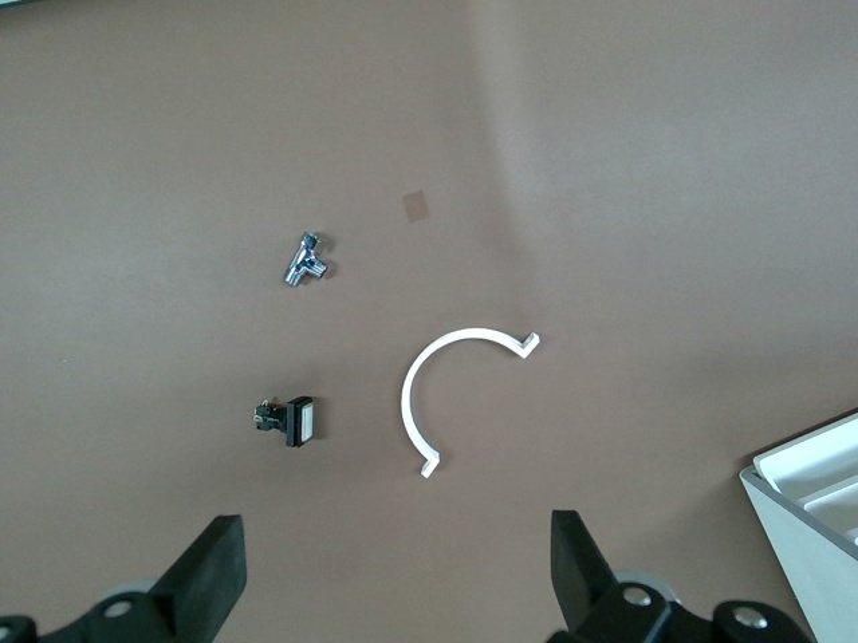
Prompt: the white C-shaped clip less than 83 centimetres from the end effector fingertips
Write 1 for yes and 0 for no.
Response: 1

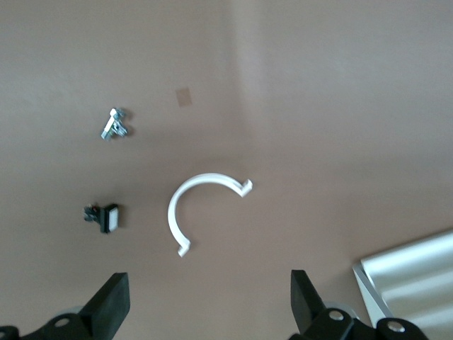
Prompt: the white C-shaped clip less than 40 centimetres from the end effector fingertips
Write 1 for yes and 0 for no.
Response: 1

